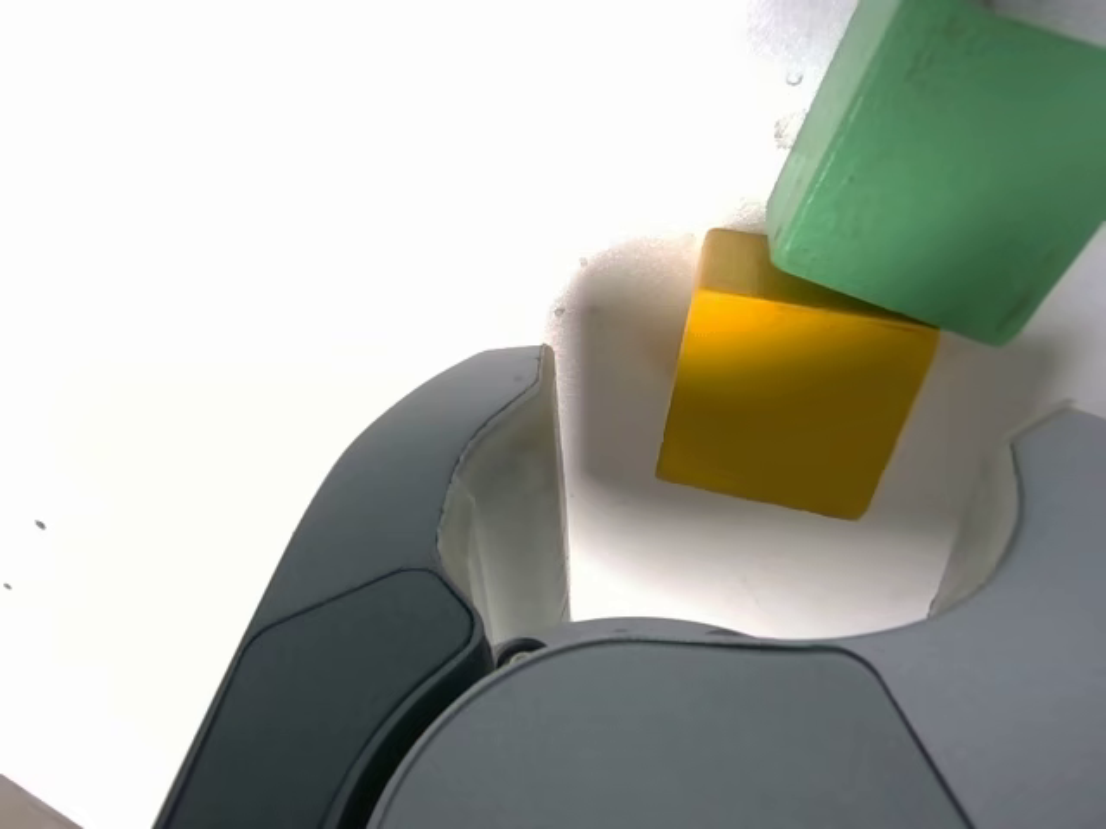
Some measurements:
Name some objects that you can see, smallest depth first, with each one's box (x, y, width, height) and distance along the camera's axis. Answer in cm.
1. green block: [767, 0, 339, 344]; 9.6 cm
2. yellow block: [657, 230, 281, 288]; 11.9 cm

